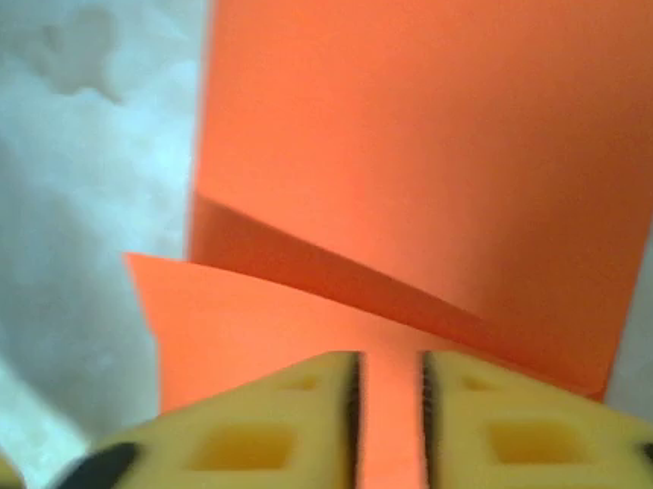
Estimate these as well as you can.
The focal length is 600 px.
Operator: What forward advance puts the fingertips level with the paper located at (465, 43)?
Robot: 3.4 centimeters
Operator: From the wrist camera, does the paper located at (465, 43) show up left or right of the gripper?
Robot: right
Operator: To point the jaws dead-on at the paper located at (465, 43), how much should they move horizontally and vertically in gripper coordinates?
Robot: 1.3 centimeters right and 4.4 centimeters up
